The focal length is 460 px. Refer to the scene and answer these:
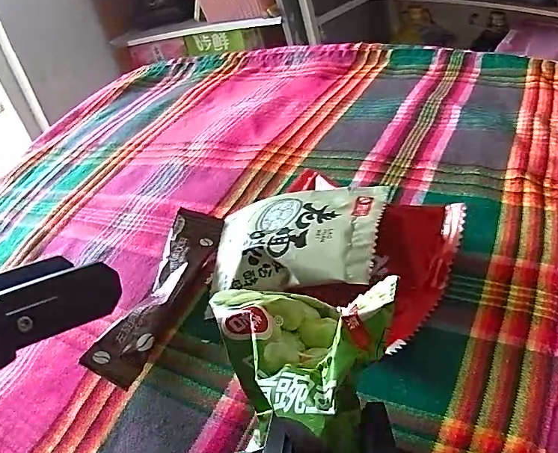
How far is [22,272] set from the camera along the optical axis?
0.561 feet

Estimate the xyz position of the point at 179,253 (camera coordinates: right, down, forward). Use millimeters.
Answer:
(-46, 11, 208)

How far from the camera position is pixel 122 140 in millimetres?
366

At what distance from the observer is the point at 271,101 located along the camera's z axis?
337mm

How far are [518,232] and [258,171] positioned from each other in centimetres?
14.4

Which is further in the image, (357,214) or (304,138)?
(304,138)

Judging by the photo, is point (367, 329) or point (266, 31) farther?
point (266, 31)

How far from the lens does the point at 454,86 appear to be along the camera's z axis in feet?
0.96

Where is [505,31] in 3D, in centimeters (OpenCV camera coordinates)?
(52.9, -50.1, 96.2)

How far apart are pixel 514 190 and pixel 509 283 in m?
0.06

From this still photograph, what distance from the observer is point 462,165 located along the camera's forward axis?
0.22m

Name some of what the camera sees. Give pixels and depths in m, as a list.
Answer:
- green snack bag (304,347): 0.111 m

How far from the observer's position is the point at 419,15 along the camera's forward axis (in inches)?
42.77

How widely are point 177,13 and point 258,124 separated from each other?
1.08 metres

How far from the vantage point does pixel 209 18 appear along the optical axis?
3.486 feet

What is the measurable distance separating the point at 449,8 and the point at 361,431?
3.909 ft

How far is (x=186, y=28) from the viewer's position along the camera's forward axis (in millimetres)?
1140

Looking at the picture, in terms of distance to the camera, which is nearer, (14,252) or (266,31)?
(14,252)
